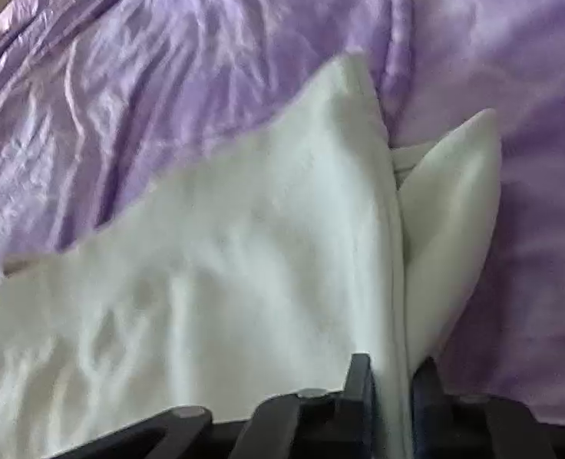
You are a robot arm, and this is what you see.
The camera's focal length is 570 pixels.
[request] The point at (510, 378) and the point at (110, 171): which one is nearer to the camera?
[reply] The point at (510, 378).
[request] What depth does the camera see the point at (406, 22) at?
[reply] 11.4 inches.
[request] closest to cam between the point at (11, 148) and the point at (535, 73)?
[reply] The point at (535, 73).
[request] What's the range from the camera to the point at (301, 338)?
[reply] 7.7 inches.
[request] What distance is there between the point at (406, 22) and the point at (535, 73)?
[reply] 3.5 inches.
